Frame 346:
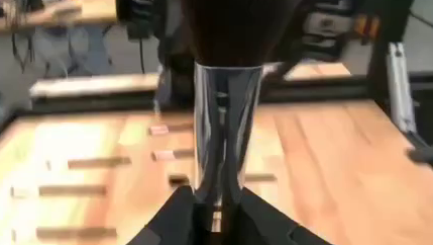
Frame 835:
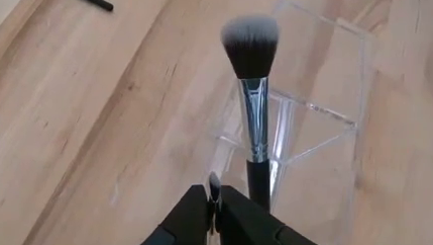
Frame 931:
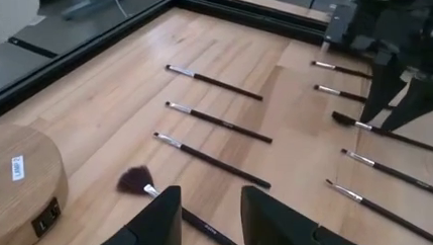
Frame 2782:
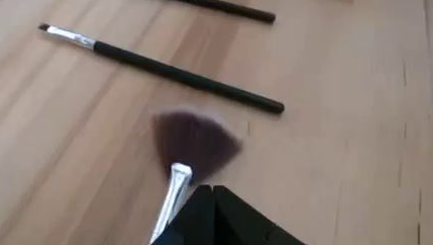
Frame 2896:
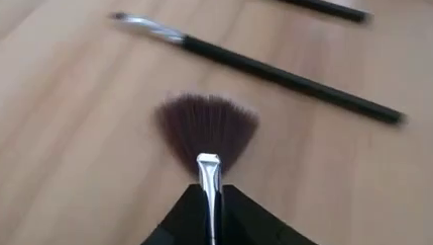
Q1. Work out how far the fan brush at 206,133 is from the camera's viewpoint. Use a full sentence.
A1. Measured from the camera, the fan brush at 206,133 is 0.122m away.

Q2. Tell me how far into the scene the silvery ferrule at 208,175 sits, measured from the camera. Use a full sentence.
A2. In this image, the depth of the silvery ferrule at 208,175 is roughly 0.110m.

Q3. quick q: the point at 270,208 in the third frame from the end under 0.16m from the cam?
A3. yes

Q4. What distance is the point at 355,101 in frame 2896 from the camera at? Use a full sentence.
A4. The point at 355,101 in frame 2896 sits 0.139m from the camera.

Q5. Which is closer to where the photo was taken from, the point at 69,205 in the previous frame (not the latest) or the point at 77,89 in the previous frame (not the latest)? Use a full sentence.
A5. Of the point at 69,205 in the previous frame (not the latest) and the point at 77,89 in the previous frame (not the latest), nearest the camera position is the point at 69,205 in the previous frame (not the latest).

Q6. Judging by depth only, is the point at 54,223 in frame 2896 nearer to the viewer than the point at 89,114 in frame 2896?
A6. yes

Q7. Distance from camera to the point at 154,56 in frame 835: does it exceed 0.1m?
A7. yes

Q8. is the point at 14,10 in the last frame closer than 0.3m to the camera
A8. yes

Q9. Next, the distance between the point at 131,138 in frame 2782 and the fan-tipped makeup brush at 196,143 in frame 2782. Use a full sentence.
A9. The Euclidean distance from the point at 131,138 in frame 2782 to the fan-tipped makeup brush at 196,143 in frame 2782 measures 0.029m.

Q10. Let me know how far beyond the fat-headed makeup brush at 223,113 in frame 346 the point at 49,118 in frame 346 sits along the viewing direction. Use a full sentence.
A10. The depth gap between the fat-headed makeup brush at 223,113 in frame 346 and the farther point at 49,118 in frame 346 is 0.567m.

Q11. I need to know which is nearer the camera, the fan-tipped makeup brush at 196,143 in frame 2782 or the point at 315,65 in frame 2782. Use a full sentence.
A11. Of the fan-tipped makeup brush at 196,143 in frame 2782 and the point at 315,65 in frame 2782, the one in front from the camera's view is the fan-tipped makeup brush at 196,143 in frame 2782.

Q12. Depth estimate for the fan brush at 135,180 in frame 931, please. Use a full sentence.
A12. From where the picture was taken, the fan brush at 135,180 in frame 931 is about 0.311m away.

